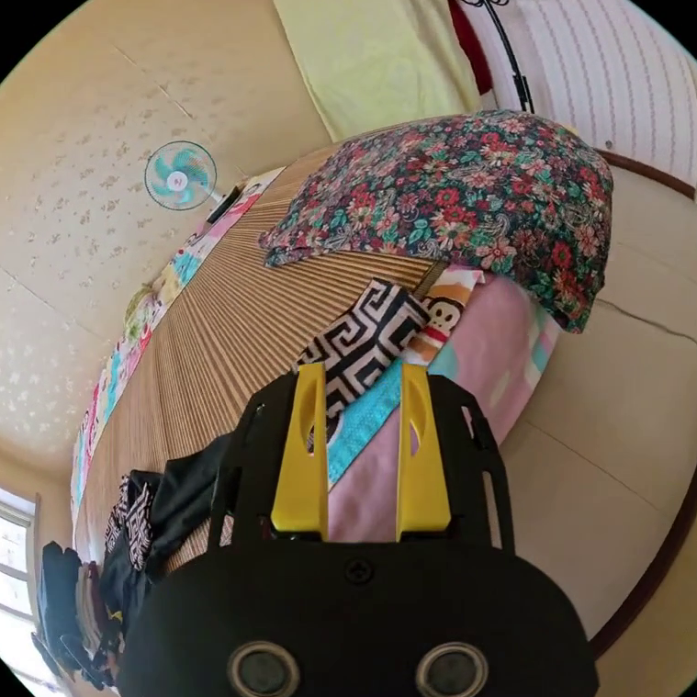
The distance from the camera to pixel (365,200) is 0.38 meters.
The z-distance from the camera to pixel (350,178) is 0.45 meters.
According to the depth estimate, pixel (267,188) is 0.94 meters from the camera.
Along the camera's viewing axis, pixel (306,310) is 0.38 meters out.
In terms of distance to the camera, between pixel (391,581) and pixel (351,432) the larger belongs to pixel (351,432).
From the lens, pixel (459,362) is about 0.25 meters away.
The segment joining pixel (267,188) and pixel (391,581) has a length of 1.20 meters.
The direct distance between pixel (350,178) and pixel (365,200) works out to 0.12 meters.
